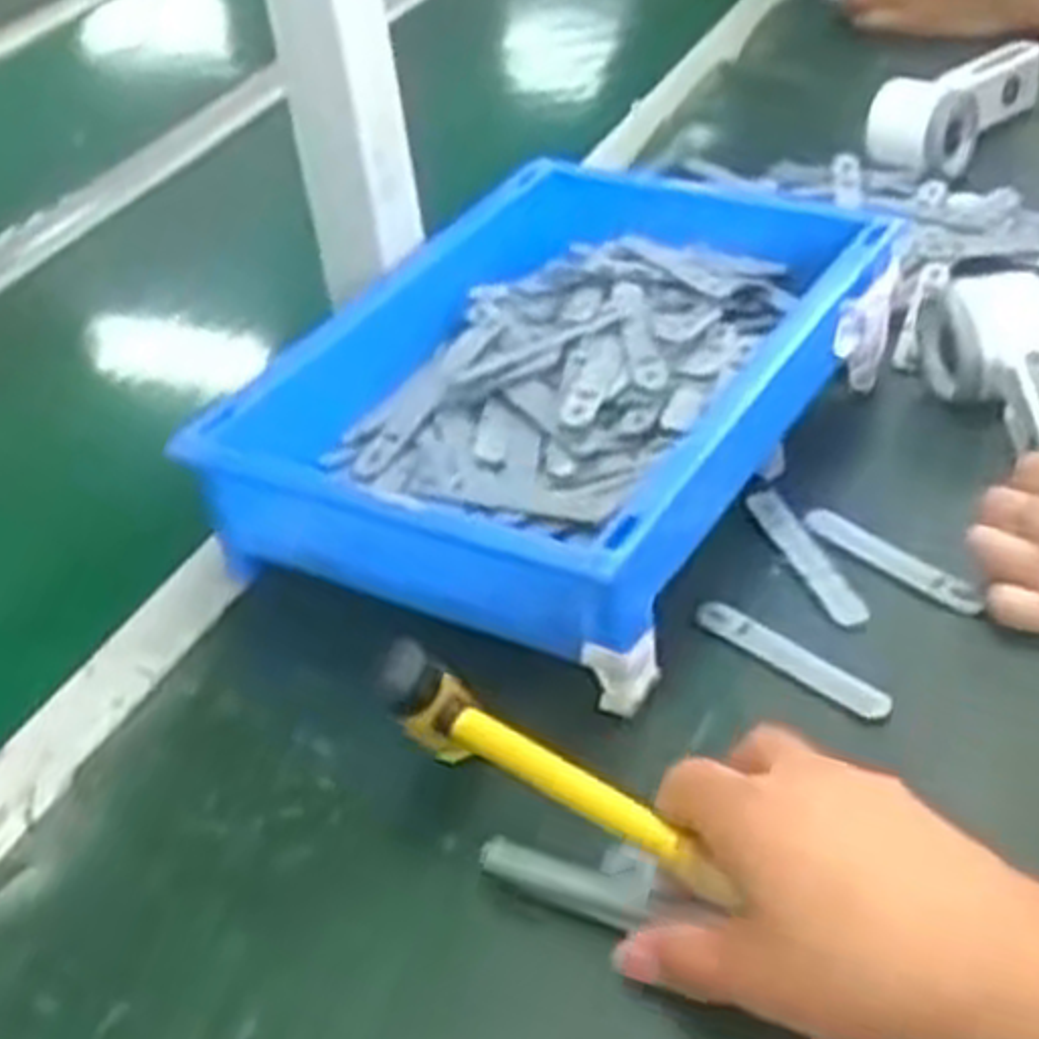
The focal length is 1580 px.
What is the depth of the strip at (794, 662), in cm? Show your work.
Endpoints: (698, 608), (889, 716)
Actual span ≈ 8.8 cm
Span in the image = sqrt((889 - 698)^2 + (716 - 608)^2) = 219 px
Depth = focal length * actual span / span in the image = 1580 * 8.8 / 219 = 63.5 cm
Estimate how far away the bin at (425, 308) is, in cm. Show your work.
Endpoints: (341, 586), (836, 210)
Actual span ≈ 29.6 cm
Span in the image = sqrt((836 - 341)^2 + (586 - 210)^2) = 622 px
Depth = focal length * actual span / span in the image = 1580 * 29.6 / 622 = 75.2 cm
